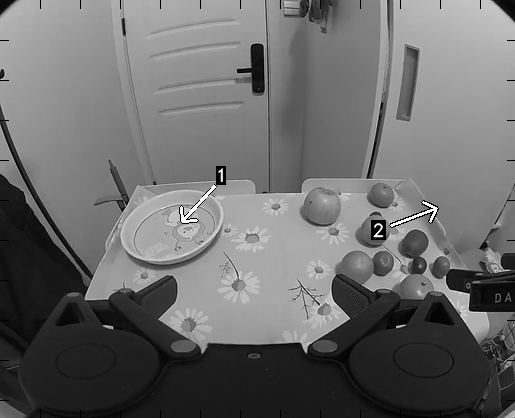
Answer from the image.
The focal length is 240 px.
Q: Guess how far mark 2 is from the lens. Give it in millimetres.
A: 685 mm
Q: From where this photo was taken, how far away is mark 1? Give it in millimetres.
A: 473 mm
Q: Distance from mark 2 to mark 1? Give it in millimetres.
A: 833 mm
